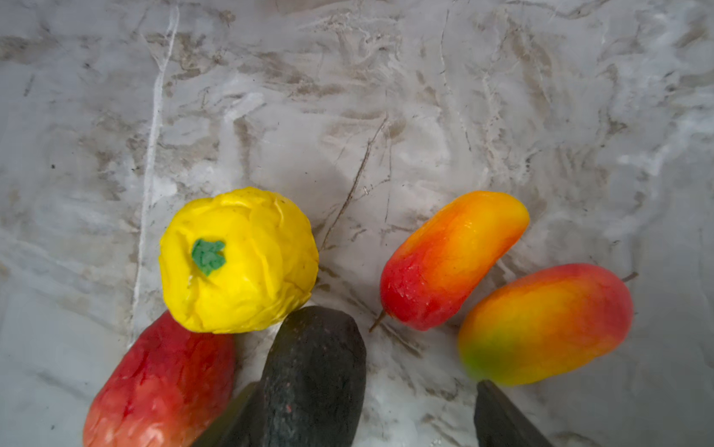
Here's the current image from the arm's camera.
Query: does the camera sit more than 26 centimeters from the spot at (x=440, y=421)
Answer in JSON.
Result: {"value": false}
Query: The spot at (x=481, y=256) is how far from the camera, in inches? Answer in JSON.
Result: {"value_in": 5.1}
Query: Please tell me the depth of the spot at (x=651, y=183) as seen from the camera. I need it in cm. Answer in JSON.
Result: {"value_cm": 16.6}
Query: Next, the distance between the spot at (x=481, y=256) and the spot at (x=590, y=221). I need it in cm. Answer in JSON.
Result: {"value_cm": 9.1}
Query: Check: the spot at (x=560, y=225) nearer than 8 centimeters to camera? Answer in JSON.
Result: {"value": false}
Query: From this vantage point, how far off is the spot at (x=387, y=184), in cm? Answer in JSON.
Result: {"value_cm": 18.1}
